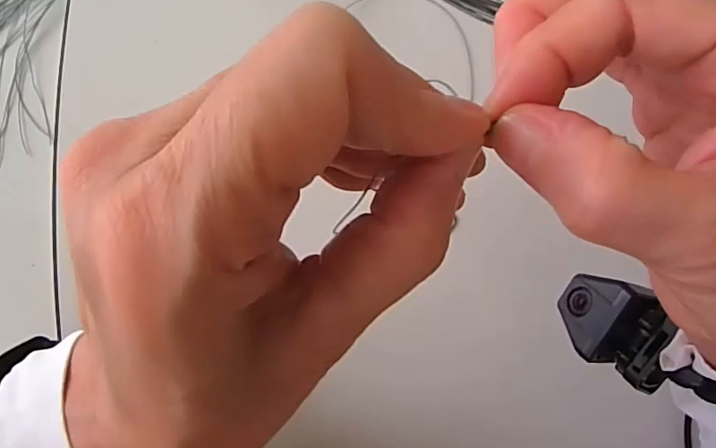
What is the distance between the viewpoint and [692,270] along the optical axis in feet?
0.30

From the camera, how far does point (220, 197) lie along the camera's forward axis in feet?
0.23

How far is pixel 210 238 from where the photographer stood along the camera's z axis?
0.07 meters

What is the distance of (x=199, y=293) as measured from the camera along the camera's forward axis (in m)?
0.08

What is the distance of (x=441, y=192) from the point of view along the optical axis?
3.91 inches

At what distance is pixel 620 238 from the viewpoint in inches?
3.59

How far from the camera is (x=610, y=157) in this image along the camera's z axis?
88 mm

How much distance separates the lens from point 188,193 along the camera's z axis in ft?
0.23

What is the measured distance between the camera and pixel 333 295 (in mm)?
100
